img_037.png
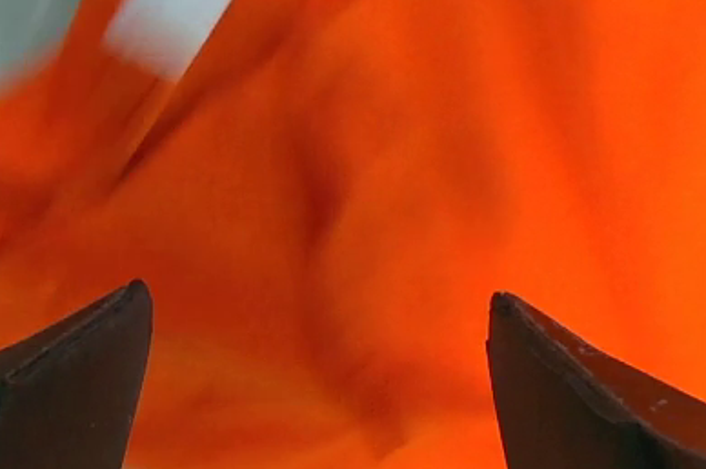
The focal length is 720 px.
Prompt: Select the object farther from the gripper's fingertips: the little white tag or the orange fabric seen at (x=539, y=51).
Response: the orange fabric

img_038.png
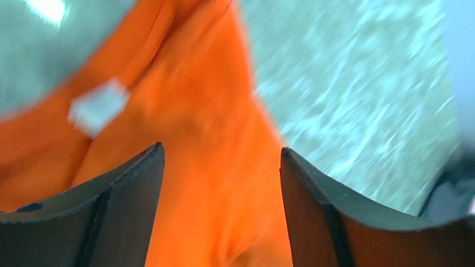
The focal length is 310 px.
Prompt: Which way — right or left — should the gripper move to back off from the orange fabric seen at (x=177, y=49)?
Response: right

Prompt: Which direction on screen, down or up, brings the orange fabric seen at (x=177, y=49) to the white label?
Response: down

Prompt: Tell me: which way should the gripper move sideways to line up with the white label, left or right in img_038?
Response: left

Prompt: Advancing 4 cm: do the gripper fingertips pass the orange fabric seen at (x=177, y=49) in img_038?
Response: no

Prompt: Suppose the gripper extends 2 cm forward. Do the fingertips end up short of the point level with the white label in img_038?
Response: yes

